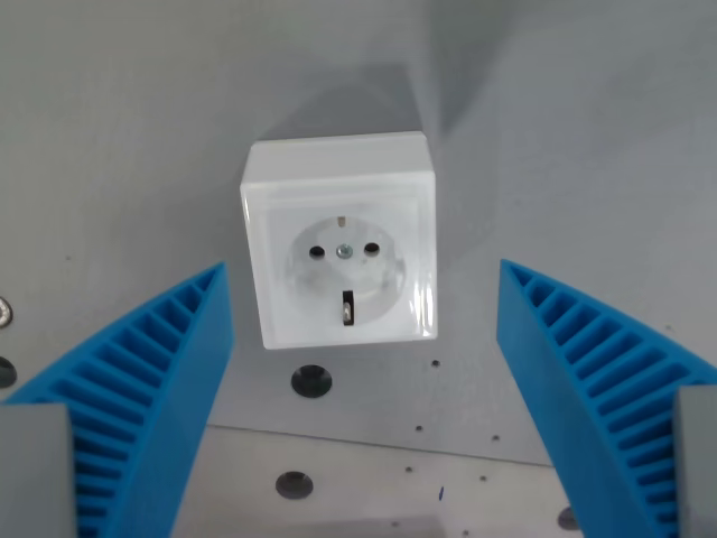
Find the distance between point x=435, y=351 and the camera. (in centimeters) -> 29.4 centimeters, roughly.
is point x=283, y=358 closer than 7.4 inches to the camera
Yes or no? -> no
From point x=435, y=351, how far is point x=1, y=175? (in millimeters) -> Somewhere around 185 millimeters.
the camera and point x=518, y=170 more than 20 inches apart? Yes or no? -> no
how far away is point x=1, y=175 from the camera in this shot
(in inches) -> The depth is 10.0 inches.
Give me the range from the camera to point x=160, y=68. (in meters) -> Roughly 0.238 meters from the viewpoint.
